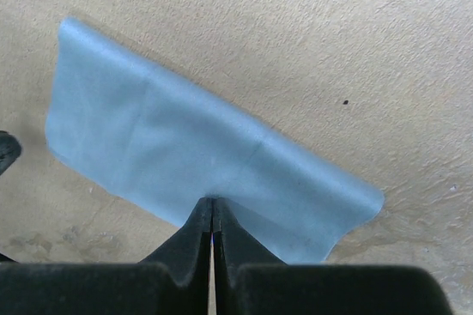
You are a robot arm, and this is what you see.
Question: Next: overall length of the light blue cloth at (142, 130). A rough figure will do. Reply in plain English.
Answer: In the real world, the longest dimension of the light blue cloth at (142, 130) is about 14 centimeters.

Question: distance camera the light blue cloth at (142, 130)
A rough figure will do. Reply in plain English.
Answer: The light blue cloth at (142, 130) sits 14 centimeters from the camera.

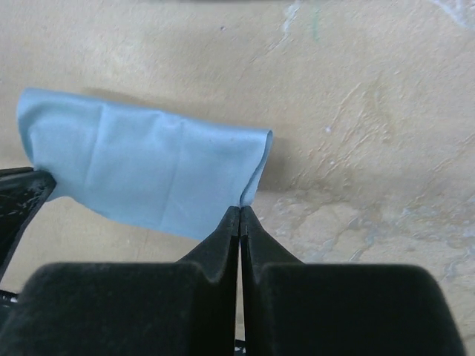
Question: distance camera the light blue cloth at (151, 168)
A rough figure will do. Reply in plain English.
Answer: The light blue cloth at (151, 168) sits 16 centimeters from the camera.

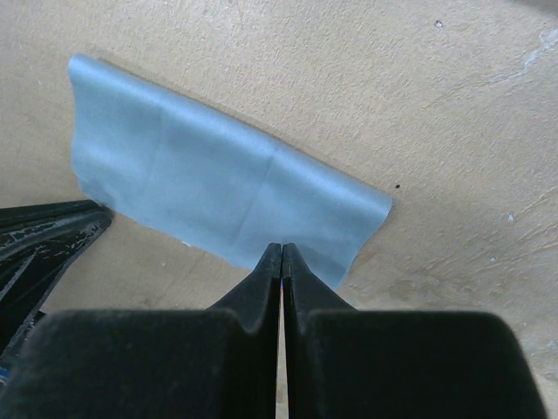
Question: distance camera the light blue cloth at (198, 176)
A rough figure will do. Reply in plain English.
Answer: The light blue cloth at (198, 176) sits 15 centimeters from the camera.

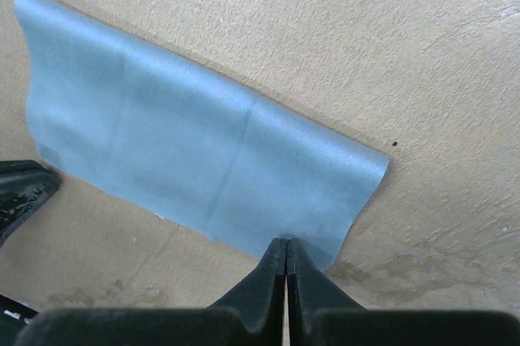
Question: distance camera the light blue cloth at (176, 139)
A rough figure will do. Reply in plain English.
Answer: The light blue cloth at (176, 139) sits 14 centimeters from the camera.

